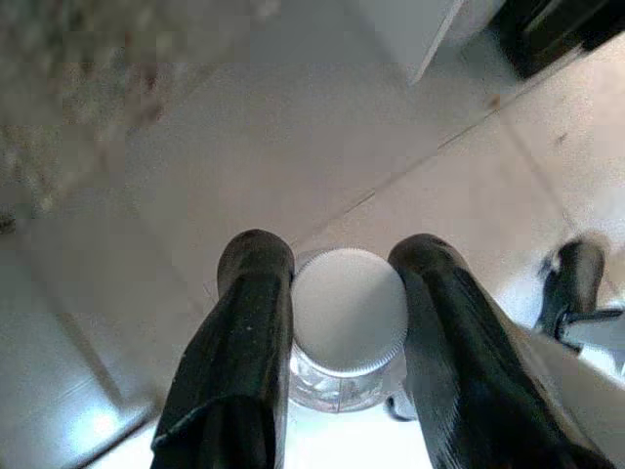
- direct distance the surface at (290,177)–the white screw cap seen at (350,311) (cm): 59
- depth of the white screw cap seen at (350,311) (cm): 9
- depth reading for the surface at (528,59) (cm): 56
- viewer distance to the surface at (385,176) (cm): 65
